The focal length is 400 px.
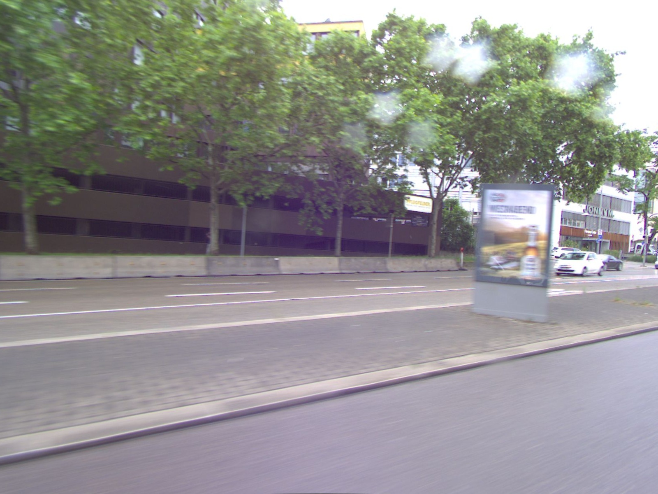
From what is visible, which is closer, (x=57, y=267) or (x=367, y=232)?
(x=57, y=267)

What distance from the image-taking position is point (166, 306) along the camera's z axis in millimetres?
8127

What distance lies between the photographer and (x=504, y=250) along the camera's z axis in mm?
8268

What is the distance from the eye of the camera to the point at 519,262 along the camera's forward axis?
8.18 m

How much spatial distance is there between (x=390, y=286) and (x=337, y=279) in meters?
2.69

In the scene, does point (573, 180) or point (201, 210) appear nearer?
point (201, 210)

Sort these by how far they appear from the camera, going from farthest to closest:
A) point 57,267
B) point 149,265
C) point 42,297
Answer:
point 149,265 > point 57,267 > point 42,297

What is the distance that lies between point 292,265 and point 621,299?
509 inches

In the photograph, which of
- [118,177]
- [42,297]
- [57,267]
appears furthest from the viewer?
[118,177]

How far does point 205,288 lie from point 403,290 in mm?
5875

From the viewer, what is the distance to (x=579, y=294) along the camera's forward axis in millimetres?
11646

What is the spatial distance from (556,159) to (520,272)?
24.7 meters

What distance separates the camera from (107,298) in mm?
9023

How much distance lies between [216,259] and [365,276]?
6.50 meters

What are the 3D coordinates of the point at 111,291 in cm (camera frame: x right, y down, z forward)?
(-567, 111, 1046)

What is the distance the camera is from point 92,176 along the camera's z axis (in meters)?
28.3

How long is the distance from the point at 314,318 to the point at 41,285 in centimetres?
899

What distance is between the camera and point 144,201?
81.4ft

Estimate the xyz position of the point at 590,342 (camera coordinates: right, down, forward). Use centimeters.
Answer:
(438, 154, 684)

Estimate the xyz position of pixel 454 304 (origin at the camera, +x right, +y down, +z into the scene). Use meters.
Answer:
(2.67, 1.18, 8.68)

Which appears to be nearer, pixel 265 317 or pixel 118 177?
pixel 265 317

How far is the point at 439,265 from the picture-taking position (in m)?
26.6

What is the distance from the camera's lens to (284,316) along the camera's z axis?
6669 millimetres
